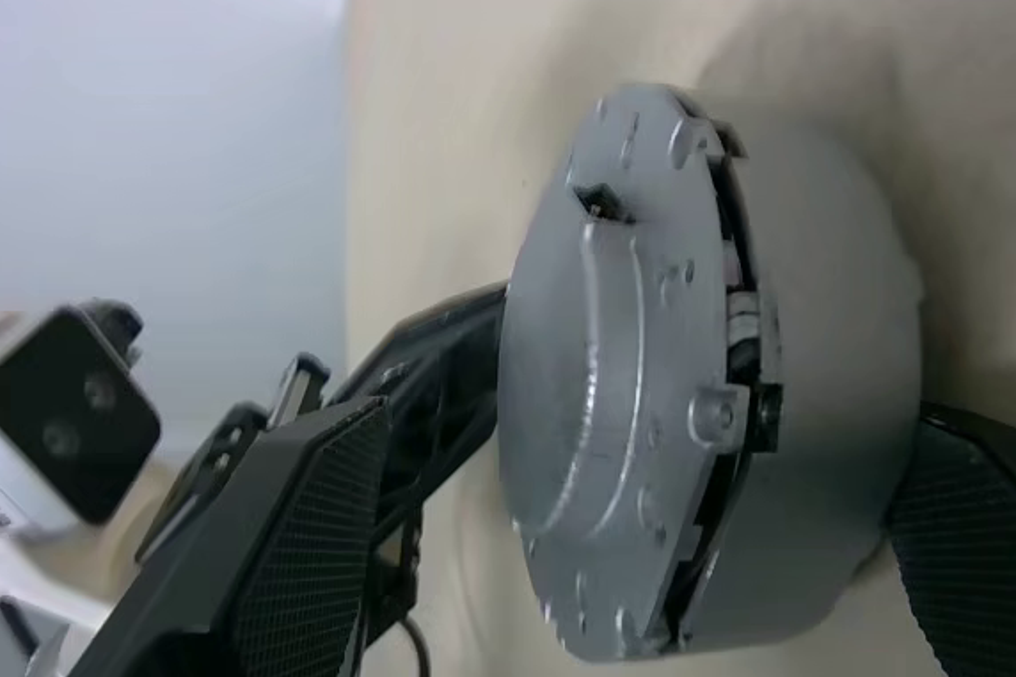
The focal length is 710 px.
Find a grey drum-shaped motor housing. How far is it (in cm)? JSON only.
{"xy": [711, 356], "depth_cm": 7.5}
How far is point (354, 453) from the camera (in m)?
0.084
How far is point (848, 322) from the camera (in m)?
0.078
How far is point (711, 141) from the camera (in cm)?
8.2
